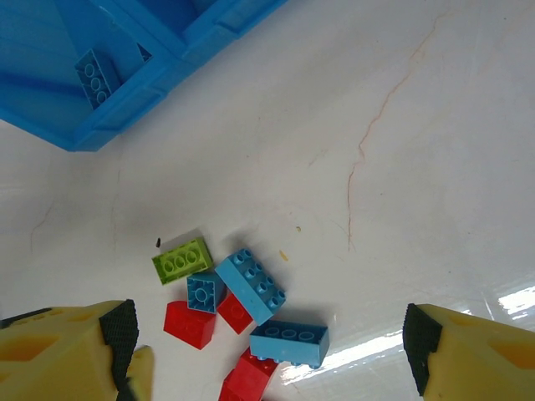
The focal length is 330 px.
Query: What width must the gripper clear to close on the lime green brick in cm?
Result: 3.0
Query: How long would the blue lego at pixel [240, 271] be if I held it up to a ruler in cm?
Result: 6.2
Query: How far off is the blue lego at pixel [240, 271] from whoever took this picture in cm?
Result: 28.5
